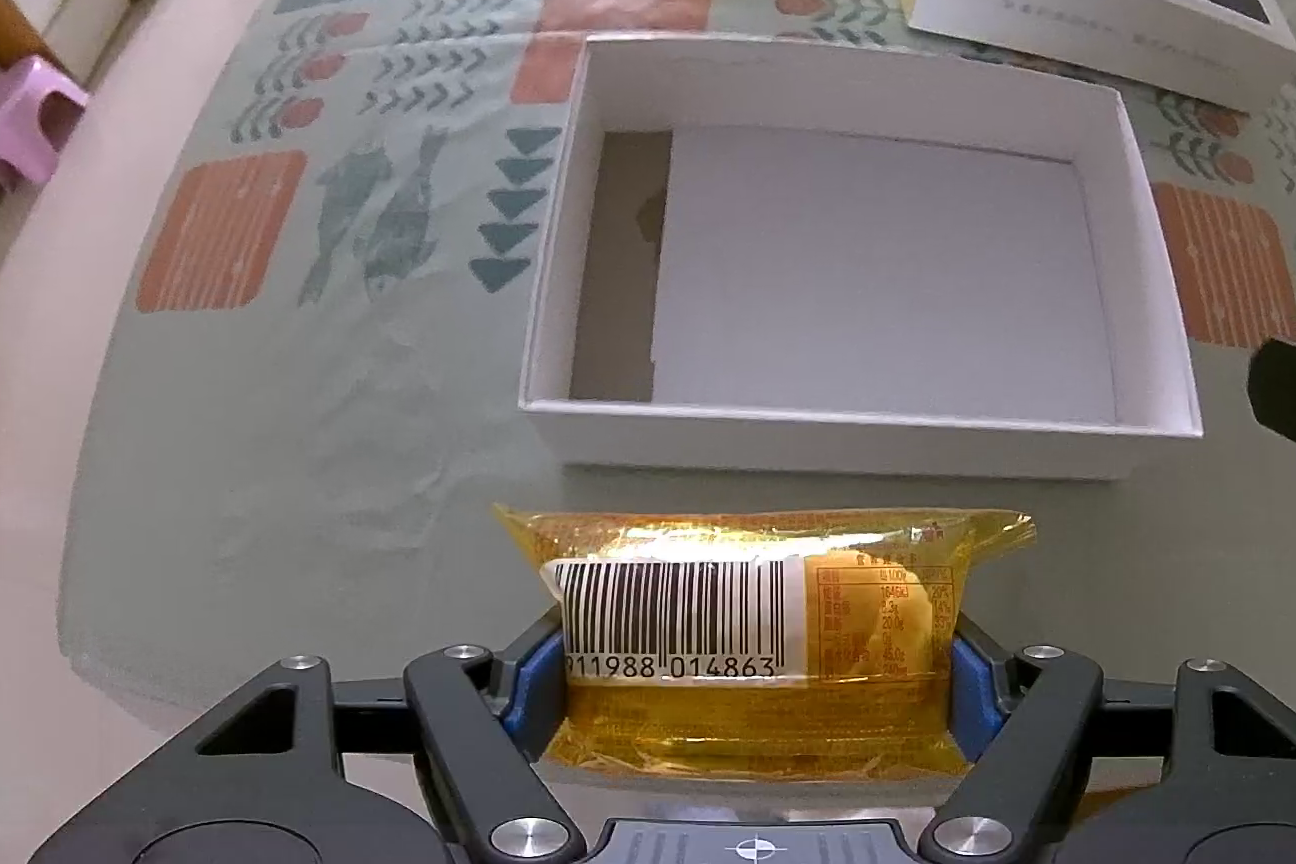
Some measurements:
Which way should the camera pan to bring the white tablet box at pixel (926, 282) to the middle of the frame: right or left? -> right
From the point of view of a person staring straight into this camera, is the white tablet box at pixel (926, 282) toward their right or left? -> left
